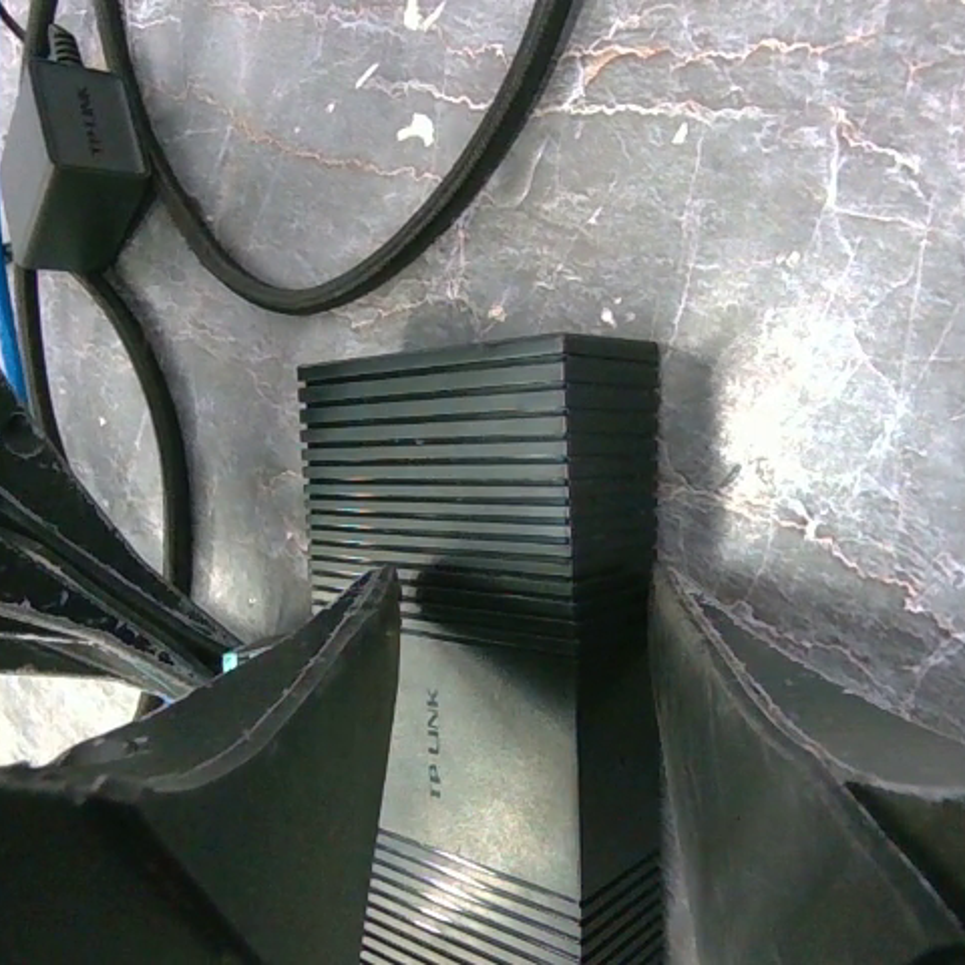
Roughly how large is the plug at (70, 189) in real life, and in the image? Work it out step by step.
Physical span: about 5.7 cm
Edge pixels: (53, 268), (97, 71)
Span in the image = sqrt((97 - 53)^2 + (268 - 71)^2) = 202 px
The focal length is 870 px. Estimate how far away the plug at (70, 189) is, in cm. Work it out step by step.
Distance = focal length * physical span / span in the image = 870 * 5.7 / 202 = 24.5 cm
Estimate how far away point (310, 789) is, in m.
0.09
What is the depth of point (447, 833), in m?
0.15
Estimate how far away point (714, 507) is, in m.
0.15
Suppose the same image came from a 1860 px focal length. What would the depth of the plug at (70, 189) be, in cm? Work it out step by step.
Distance = focal length * physical span / span in the image = 1860 * 5.7 / 202 = 52.5 cm
